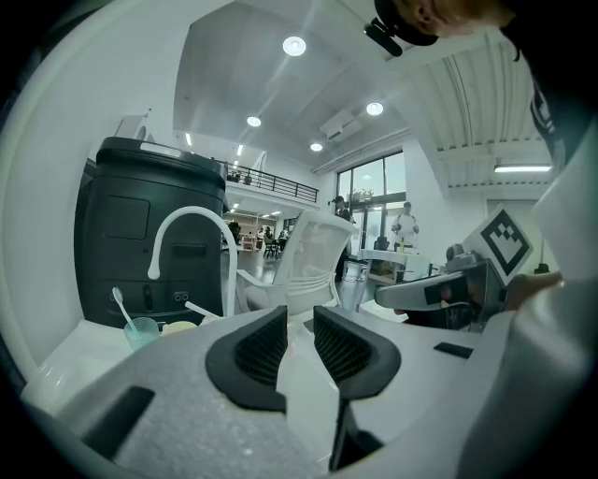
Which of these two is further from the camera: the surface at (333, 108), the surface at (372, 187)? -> That would be the surface at (372, 187).
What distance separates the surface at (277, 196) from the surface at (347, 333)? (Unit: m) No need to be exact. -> roughly 6.1 m
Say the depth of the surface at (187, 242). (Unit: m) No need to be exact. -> Looks like 0.4 m.
